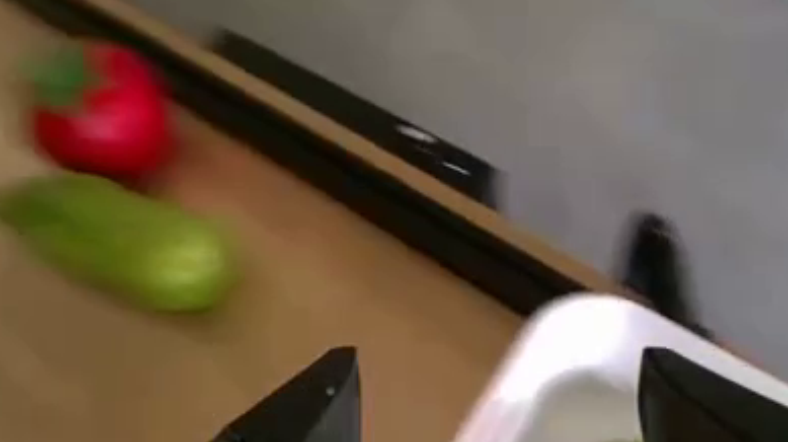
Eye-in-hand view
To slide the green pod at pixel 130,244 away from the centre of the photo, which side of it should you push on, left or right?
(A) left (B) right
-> (B) right
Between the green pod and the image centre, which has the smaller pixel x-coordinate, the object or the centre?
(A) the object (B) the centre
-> (A) the object
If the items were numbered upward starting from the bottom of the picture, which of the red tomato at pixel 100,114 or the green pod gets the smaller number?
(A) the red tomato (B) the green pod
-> (B) the green pod
